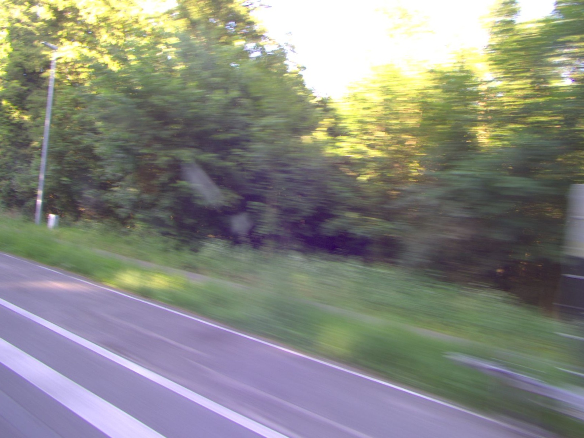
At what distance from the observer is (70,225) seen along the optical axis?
721 inches

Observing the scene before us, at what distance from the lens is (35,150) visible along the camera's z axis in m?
21.1

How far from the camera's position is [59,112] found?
1851 cm

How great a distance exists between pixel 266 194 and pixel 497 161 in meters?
8.00

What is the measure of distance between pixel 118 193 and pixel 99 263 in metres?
9.00

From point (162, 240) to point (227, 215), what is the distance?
2712 millimetres

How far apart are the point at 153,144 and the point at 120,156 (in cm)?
135

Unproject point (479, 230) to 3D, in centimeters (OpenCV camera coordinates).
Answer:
(467, 27, 909)

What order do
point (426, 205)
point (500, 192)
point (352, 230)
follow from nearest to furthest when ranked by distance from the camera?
point (500, 192) < point (426, 205) < point (352, 230)

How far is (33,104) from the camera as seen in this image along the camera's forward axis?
19915mm

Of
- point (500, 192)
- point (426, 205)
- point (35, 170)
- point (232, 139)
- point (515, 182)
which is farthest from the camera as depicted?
point (35, 170)

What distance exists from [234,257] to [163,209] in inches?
174

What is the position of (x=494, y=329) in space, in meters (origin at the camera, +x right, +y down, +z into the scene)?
(4.12, 2.17, 7.37)

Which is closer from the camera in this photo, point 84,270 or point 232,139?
point 84,270

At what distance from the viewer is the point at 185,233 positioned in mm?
14174

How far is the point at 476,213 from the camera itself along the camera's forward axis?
8854 mm

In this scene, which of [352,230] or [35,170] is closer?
[352,230]

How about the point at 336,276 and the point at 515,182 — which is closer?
the point at 515,182

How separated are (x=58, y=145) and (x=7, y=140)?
18.0 feet

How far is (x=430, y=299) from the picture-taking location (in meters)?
8.27

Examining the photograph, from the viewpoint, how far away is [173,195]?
13.4m

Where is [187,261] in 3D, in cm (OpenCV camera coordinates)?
(-330, 131, 1122)

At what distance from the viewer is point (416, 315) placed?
7.98m
